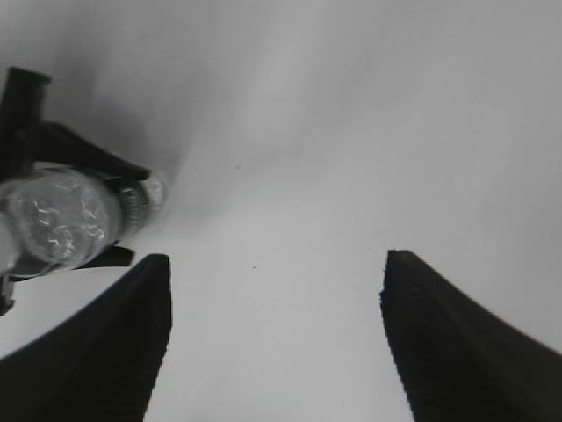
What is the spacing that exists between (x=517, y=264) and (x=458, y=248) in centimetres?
4.4

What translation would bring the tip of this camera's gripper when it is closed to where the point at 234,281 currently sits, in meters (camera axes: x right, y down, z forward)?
(-0.037, 0.043, 0.218)

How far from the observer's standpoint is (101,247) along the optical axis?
0.267 m

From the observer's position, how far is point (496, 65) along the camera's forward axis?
0.307m

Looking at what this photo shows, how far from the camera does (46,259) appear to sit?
23.8 cm

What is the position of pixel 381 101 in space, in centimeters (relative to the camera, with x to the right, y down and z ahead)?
(7.2, -6.8, 31.5)

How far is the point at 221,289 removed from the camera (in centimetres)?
34.1

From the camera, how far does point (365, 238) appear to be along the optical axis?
328 millimetres

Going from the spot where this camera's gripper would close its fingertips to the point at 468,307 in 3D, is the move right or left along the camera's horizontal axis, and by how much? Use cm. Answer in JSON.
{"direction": "right", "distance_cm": 3.9}

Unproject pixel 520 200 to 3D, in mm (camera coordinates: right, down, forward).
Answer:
(172, 4, 316)

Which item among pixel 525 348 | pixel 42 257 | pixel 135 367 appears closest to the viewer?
pixel 525 348

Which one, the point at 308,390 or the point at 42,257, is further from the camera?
the point at 308,390

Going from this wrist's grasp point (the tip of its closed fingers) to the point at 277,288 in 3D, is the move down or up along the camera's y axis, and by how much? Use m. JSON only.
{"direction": "down", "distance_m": 0.048}

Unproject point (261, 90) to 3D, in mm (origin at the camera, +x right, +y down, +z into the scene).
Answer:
(-16, -78, 321)

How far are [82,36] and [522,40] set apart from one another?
317 millimetres

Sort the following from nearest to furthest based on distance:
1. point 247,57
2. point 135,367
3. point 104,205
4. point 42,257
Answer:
point 135,367, point 42,257, point 104,205, point 247,57

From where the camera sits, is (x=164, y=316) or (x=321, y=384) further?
(x=321, y=384)

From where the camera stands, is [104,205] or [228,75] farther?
[228,75]

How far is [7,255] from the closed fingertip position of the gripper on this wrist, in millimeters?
176

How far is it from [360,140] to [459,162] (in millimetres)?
73

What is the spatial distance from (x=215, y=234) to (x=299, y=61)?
14.5cm

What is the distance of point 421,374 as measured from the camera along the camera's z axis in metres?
0.095

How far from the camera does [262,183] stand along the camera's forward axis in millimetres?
329

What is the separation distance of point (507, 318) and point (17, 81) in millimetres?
380

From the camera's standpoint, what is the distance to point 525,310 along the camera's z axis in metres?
0.325

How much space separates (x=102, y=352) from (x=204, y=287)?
0.270 m

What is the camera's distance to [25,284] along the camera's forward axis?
1.141 feet
